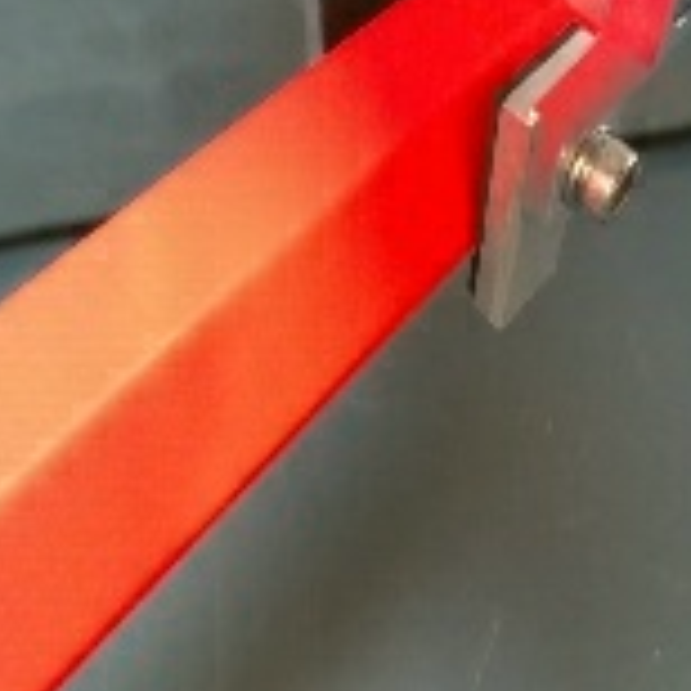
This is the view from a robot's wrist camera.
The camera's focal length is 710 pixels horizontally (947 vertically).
depth separation point x=217, y=253 to point x=437, y=334:
13 cm
point x=217, y=172 distance from lens:
12 cm
point x=352, y=616 camera distance:
20 cm
point x=29, y=132 / point x=352, y=616 distance:
17 cm
measured depth of point x=29, y=132:
25 cm
range to point x=163, y=536:
11 cm
measured distance point x=163, y=536 to point x=127, y=181:
17 cm
point x=127, y=181 depth estimate:
26 cm
